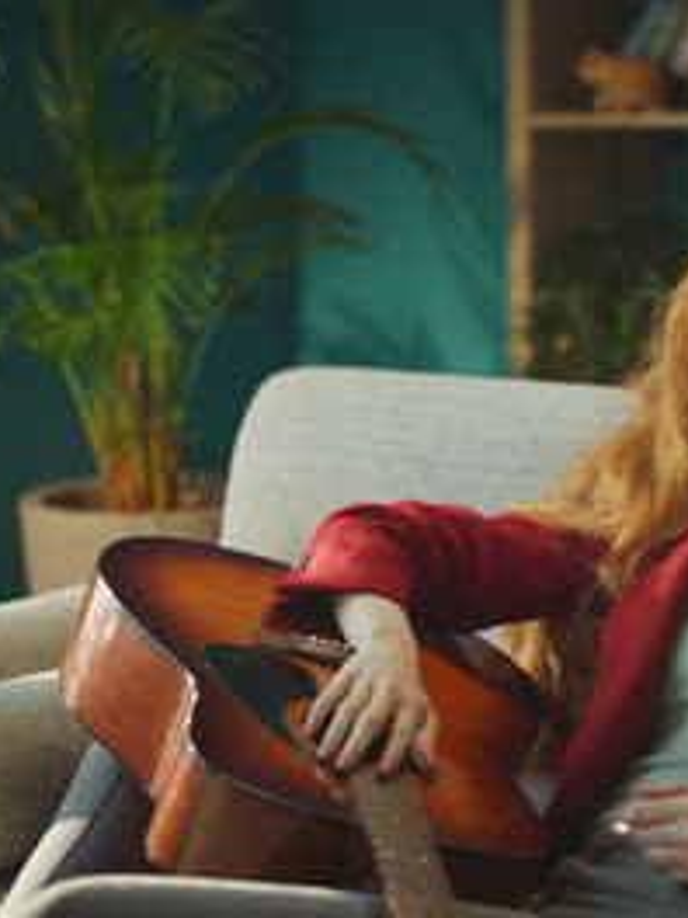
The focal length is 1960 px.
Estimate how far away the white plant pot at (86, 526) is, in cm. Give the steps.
Endpoints: (20, 544), (222, 506)
Physical span ≈ 35.8 cm
Span in the image = √((222 - 20)² + (544 - 506)²) = 206 px
Distance = focal length · physical span / span in the image = 1960 · 35.8 / 206 = 340.6 cm
